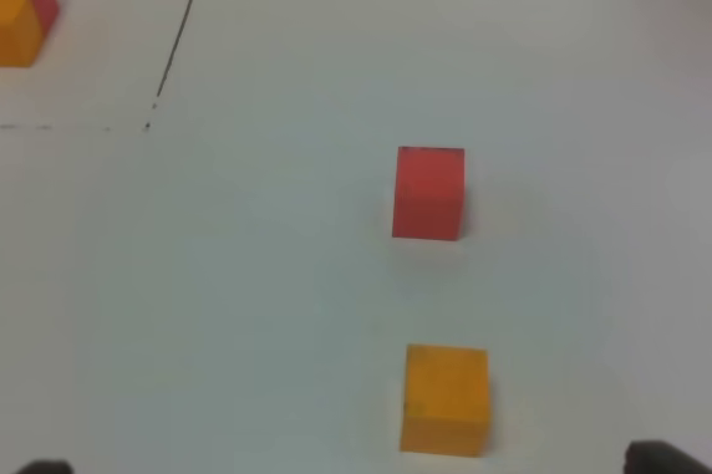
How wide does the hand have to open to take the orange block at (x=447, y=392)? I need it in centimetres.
Around 3.9 cm
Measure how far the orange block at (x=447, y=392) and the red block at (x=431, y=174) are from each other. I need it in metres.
Around 0.145 m
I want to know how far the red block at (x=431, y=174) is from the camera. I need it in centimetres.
Around 44.5 cm
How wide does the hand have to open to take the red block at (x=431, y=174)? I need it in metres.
Around 0.038 m
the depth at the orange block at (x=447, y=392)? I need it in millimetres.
Around 358 mm
